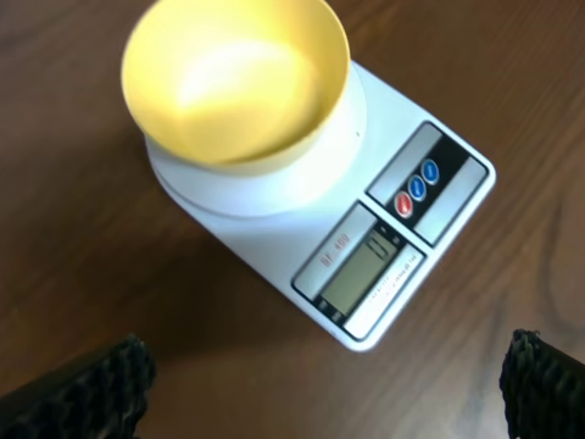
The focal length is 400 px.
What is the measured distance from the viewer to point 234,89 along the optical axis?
251mm

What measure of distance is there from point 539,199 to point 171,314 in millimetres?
256

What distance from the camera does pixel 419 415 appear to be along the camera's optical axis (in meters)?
0.226

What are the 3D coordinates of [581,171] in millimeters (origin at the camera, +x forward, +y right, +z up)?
(257, 203, 34)

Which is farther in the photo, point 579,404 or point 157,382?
point 157,382

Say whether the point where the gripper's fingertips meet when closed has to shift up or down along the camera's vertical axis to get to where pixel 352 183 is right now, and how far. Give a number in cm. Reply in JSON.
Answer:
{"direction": "up", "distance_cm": 5.6}

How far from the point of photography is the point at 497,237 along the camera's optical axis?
0.250m

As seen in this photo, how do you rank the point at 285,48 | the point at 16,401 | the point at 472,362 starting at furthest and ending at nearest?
the point at 285,48
the point at 472,362
the point at 16,401

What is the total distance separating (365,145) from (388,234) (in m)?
0.060

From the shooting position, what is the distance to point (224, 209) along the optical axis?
24.2 centimetres

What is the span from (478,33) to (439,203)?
0.509ft

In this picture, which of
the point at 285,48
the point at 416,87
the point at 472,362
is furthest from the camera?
the point at 416,87

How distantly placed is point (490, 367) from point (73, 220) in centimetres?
28.8

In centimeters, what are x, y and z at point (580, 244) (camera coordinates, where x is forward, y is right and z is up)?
(24.3, 19.1, -1.7)

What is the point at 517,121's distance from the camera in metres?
0.272

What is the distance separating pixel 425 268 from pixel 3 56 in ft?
1.176

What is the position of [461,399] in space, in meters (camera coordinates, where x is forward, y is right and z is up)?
(0.226, 0.100, -0.107)

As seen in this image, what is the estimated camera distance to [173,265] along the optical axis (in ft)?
0.877

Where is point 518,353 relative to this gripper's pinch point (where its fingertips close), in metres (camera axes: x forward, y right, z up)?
(-0.003, 0.047, 0.001)

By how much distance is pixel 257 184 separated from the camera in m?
0.238

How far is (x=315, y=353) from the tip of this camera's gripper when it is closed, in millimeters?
155

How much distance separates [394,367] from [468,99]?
197 mm

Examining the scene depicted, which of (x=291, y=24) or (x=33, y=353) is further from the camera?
(x=33, y=353)

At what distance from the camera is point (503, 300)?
0.783 ft

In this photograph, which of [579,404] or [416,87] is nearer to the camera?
[579,404]

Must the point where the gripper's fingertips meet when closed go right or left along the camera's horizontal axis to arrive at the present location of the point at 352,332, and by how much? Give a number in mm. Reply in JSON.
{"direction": "right", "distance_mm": 27}

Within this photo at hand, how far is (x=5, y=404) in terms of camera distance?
0.222 ft
